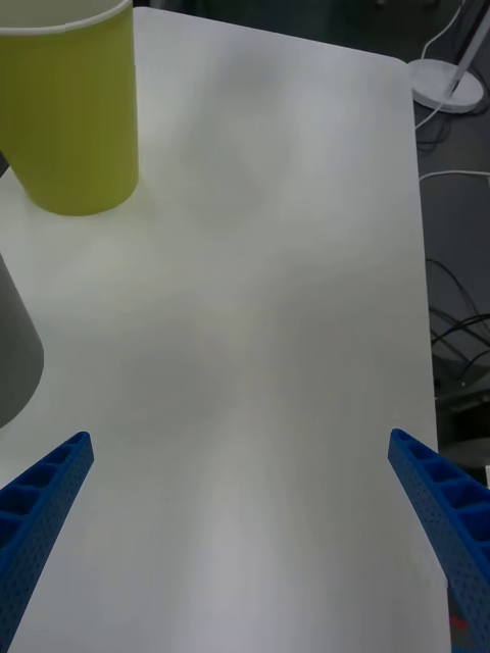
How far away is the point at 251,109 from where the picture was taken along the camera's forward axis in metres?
0.696

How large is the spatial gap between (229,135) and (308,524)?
1.905 feet

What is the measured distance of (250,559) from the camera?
0.353 m

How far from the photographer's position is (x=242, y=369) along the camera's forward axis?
44.5 centimetres

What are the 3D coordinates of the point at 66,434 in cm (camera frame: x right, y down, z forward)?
(-17.3, 10.3, 39.0)

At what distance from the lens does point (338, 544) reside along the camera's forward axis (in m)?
0.367

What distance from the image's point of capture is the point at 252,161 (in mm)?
626

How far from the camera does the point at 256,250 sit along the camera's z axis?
0.534 m

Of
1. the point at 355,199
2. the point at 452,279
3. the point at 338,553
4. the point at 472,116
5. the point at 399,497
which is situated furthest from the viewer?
the point at 472,116

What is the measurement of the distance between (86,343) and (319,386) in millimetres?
261

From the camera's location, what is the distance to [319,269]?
52.9 centimetres

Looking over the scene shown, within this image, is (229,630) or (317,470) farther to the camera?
(317,470)

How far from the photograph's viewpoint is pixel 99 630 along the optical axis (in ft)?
1.041

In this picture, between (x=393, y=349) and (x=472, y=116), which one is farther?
(x=472, y=116)

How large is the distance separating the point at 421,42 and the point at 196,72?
2606mm

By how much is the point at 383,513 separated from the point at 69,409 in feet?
1.066

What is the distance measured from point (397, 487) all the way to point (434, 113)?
7.769ft

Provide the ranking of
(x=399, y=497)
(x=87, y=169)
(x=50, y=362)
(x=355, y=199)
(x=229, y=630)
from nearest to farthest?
(x=229, y=630) → (x=399, y=497) → (x=50, y=362) → (x=87, y=169) → (x=355, y=199)

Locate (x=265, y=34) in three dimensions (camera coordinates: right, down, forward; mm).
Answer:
(47, -623, 840)

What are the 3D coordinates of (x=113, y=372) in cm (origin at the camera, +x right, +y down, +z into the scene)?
(-13.8, 4.7, 42.7)

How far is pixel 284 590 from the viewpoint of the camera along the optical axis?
1.130ft

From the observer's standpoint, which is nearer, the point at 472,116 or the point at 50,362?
the point at 50,362

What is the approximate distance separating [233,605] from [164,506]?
0.327ft
